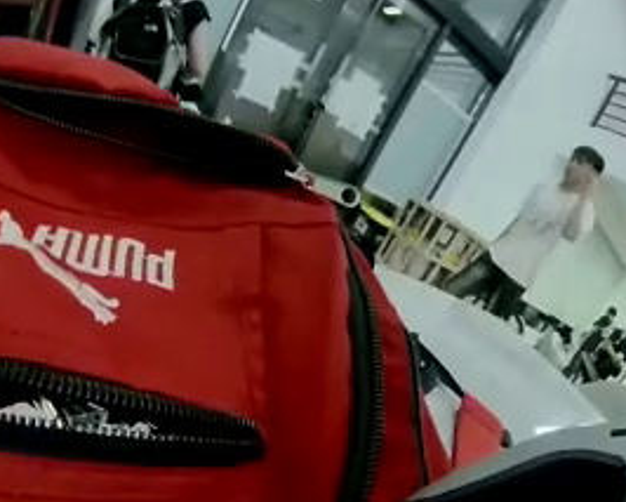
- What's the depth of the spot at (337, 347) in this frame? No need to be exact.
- It's about 145 mm away.
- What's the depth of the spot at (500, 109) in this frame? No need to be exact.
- It's about 3519 mm away.
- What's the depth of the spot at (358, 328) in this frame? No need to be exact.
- It's about 155 mm away.
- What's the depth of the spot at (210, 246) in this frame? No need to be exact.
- It's about 164 mm away.
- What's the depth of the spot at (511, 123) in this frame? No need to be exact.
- It's about 3567 mm away.
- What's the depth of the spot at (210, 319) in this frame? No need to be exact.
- It's about 141 mm away.
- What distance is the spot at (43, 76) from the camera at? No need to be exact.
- The spot at (43, 76) sits about 152 mm away.
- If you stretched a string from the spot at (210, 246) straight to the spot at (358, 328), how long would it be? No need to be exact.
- The distance is about 78 mm.
